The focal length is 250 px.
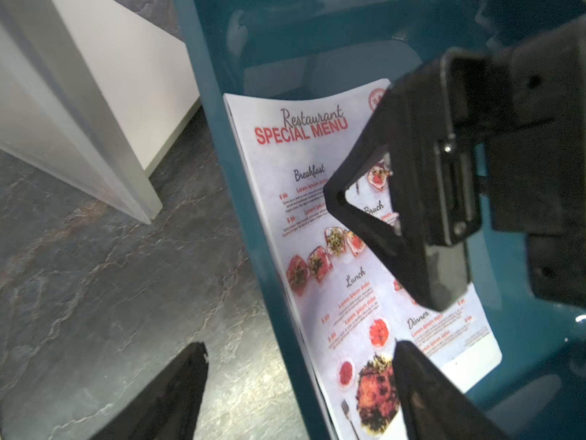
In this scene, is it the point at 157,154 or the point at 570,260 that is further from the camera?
the point at 157,154

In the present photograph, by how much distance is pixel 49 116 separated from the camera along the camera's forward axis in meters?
0.07

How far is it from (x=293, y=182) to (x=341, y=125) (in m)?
0.06

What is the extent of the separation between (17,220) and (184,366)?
0.15 meters

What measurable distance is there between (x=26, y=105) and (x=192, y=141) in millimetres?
97

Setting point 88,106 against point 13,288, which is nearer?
point 88,106

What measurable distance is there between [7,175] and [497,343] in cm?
34.8

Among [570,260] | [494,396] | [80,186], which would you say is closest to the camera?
[570,260]

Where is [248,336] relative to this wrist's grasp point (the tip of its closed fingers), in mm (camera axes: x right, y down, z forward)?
(-30, 22, 67)

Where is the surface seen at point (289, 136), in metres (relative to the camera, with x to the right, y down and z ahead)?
(-0.002, -0.045, 0.141)

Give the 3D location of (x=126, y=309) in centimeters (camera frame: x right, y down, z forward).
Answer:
(-10.2, 5.1, 15.2)

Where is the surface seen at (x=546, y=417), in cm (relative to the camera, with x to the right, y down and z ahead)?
(18.0, 13.1, 17.5)

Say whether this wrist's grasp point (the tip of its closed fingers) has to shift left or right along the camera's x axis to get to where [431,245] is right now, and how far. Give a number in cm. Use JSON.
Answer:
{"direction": "right", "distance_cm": 3.6}

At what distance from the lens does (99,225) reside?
15.2 cm

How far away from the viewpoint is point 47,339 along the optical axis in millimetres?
144

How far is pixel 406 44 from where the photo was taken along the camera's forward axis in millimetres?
198

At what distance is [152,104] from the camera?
16.1 cm

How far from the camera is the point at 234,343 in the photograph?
0.528 feet

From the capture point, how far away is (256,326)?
0.16 m

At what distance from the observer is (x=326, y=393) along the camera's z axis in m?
0.13

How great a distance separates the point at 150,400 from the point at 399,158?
9.1 centimetres

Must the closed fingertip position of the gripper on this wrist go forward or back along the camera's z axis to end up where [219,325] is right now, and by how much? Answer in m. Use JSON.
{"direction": "forward", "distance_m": 0.064}

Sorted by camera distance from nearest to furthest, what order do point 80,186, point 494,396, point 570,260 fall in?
1. point 570,260
2. point 80,186
3. point 494,396

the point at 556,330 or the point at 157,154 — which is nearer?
the point at 157,154

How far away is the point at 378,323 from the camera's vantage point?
154 millimetres

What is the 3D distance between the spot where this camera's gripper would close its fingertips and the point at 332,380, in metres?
0.05

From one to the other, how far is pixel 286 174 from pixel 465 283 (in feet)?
0.30
